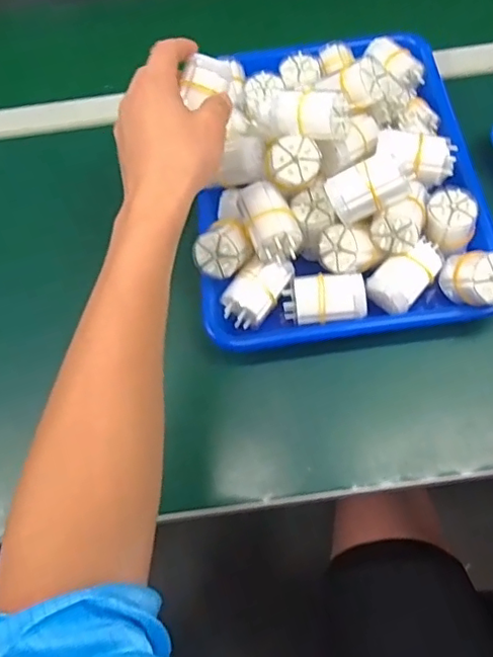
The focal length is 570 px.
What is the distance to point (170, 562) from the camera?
109.6 cm

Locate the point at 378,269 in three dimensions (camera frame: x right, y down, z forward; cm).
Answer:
(10.8, -4.9, 45.6)

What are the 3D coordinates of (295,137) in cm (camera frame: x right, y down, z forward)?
(3.9, -15.0, 43.0)

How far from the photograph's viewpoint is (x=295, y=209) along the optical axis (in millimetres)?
457

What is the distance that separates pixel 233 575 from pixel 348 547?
1.896ft

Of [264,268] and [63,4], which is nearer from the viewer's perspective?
[264,268]

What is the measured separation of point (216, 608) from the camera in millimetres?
1119

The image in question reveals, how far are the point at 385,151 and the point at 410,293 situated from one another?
117mm

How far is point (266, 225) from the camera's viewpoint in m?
0.435

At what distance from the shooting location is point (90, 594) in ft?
0.944

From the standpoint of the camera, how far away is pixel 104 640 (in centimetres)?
28.4

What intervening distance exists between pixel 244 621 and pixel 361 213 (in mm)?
938

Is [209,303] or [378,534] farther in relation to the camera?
[378,534]

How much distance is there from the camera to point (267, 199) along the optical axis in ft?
1.468

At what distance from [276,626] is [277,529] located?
16.6 centimetres

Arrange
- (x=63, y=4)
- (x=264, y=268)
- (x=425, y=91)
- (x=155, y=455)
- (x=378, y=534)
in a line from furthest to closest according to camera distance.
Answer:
(x=63, y=4) > (x=378, y=534) > (x=425, y=91) > (x=264, y=268) > (x=155, y=455)

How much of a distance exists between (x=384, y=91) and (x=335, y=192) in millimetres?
122

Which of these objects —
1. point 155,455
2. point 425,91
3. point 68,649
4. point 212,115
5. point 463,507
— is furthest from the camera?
point 463,507

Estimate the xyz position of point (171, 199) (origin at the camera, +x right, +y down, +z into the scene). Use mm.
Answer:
(-48, -86, 375)

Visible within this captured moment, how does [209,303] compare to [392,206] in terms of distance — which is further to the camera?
[209,303]

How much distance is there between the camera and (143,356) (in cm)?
35.1

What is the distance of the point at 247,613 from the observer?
113.4cm

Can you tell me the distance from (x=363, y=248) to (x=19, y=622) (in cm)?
32.0
